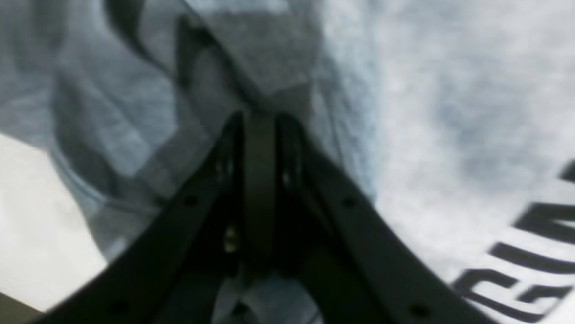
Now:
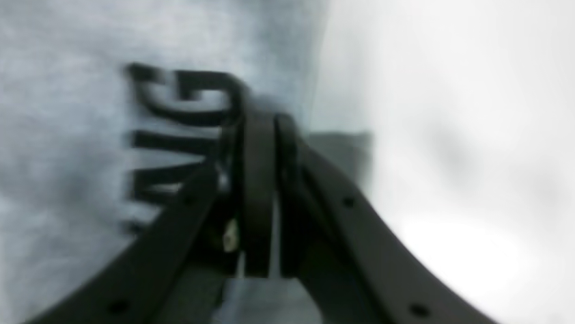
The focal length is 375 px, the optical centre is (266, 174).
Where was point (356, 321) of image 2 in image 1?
on the gripper
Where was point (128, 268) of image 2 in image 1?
on the gripper
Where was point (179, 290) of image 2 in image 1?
on the gripper
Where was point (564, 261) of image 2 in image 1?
out of view
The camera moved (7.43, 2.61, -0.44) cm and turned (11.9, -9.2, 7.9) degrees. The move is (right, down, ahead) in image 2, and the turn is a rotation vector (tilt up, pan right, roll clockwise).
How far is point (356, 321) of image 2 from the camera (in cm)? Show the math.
In image 1: it moves with the camera, so can't triangulate
Depth by eye: about 6.7 cm
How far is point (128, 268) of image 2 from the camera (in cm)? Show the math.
In image 1: it moves with the camera, so can't triangulate
Depth by eye: about 6.6 cm
